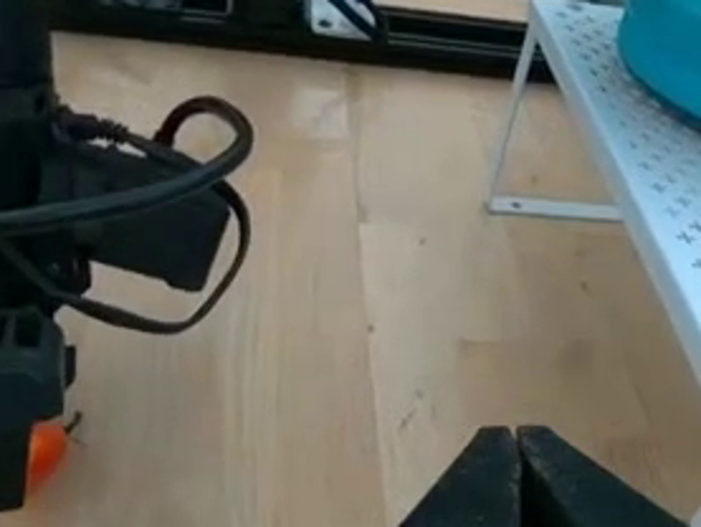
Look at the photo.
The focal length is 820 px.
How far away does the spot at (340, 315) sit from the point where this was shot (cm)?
44.2 cm
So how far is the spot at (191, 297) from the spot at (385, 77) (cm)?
29.4 cm
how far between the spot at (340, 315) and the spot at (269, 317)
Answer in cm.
3.8 cm
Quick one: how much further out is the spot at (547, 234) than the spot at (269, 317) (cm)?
8.8 cm
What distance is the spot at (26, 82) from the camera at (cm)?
26.7 cm
